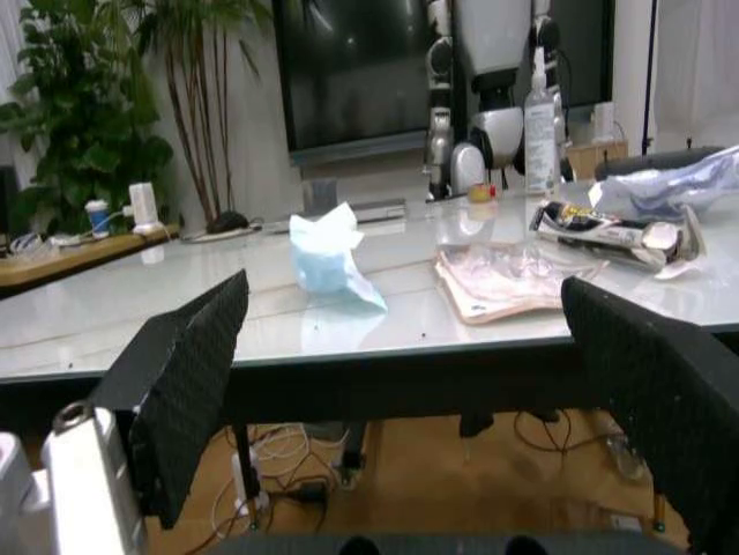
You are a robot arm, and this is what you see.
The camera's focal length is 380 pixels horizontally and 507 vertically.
Q: From the camera's viewpoint, is the spot at x=476, y=79 closer in than the pale-blue mask seen at x=329, y=260? Return a boolean.
A: False
Q: Which of the spot at x=132, y=238 or the spot at x=661, y=130 is the shorter distance from the camera?
A: Of the spot at x=132, y=238 and the spot at x=661, y=130, the lower depth value goes to the spot at x=132, y=238.
Q: depth from camera for the spot at x=247, y=69
(in metres)
A: The distance from the camera to the spot at x=247, y=69 is 2.65 m.
Q: How far is the spot at x=416, y=172 from where the picture was taken? (in metres)
A: By my estimate, the spot at x=416, y=172 is 2.61 m from the camera.
